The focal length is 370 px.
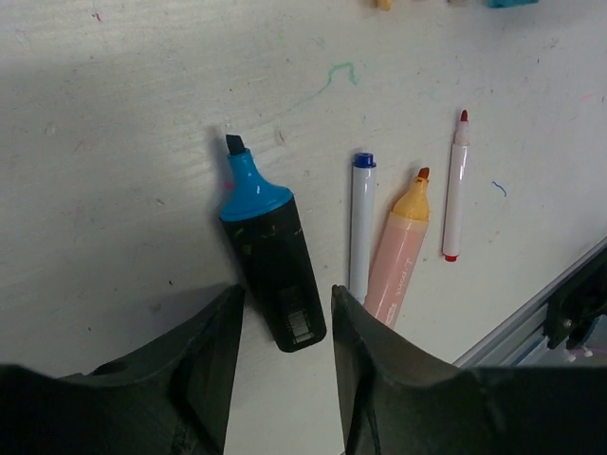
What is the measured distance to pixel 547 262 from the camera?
1.081 feet

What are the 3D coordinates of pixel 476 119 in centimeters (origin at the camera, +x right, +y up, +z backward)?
(9.3, 6.2, -20.5)

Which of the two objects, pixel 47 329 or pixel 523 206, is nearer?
pixel 47 329

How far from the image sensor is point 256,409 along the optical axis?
17.9cm

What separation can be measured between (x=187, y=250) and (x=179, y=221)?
12 millimetres

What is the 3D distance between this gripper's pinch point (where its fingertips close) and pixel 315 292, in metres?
0.02

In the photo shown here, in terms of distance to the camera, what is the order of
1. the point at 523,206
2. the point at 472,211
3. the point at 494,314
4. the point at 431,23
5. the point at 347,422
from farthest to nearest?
the point at 494,314
the point at 523,206
the point at 472,211
the point at 431,23
the point at 347,422

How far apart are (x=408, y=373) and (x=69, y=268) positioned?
10.4cm

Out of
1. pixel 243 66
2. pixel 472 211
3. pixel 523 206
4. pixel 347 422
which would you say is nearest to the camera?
pixel 347 422

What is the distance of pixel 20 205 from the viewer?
10.1 centimetres

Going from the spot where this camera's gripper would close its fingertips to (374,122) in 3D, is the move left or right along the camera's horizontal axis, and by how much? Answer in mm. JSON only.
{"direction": "right", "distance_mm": 37}

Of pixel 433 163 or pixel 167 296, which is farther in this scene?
pixel 433 163

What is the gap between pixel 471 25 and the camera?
178mm

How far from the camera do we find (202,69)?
117mm

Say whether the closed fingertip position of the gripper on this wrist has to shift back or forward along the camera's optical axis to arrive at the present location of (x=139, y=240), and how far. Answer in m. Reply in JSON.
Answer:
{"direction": "back", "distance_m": 0.026}

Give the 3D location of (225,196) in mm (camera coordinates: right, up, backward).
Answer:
(-31, 12, -135)

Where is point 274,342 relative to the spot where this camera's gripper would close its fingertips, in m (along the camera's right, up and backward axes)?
(-0.008, -0.028, -0.024)

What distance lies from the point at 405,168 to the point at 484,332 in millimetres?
189

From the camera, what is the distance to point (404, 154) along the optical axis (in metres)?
0.18

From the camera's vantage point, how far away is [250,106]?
130mm

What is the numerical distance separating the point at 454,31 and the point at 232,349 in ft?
0.56

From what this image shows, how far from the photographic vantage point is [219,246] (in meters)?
0.14

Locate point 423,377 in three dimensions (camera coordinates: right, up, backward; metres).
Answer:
(0.020, -0.026, -0.065)

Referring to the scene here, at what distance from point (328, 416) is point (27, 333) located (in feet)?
0.53

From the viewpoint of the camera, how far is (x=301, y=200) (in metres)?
0.15

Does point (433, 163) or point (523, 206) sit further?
point (523, 206)

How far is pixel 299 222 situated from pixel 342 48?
0.07 meters
